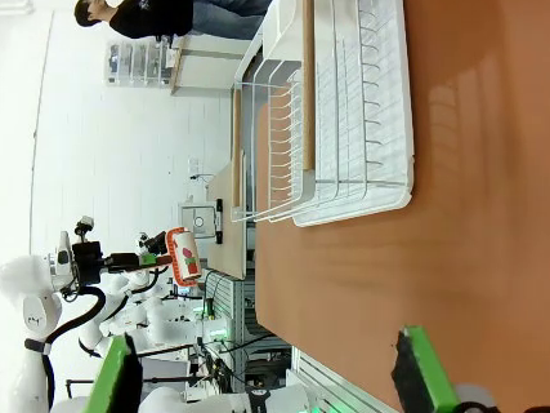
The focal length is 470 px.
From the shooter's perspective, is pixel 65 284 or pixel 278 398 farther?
pixel 278 398

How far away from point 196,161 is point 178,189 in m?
0.243

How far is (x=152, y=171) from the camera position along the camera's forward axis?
129.48 inches

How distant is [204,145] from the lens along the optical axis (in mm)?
3422

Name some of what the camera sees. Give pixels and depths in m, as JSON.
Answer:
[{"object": "rack", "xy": [340, 101], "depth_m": 0.823}, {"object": "table", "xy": [533, 165], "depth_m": 0.375}]

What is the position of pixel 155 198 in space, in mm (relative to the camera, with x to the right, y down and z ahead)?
(-860, -63, 3276)

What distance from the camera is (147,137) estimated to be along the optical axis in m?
3.304

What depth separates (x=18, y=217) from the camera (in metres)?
2.962

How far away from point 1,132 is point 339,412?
3160mm

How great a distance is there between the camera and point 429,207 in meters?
0.548

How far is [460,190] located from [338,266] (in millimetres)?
372

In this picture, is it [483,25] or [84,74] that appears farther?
[84,74]

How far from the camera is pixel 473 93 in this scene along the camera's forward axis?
1.514ft

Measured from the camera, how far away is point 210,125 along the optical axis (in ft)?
11.337

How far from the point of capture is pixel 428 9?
542 millimetres

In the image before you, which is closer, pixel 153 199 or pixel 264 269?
pixel 264 269

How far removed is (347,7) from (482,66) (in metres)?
0.378

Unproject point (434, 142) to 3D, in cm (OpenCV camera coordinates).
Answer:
(19.2, -7.8, 53.8)
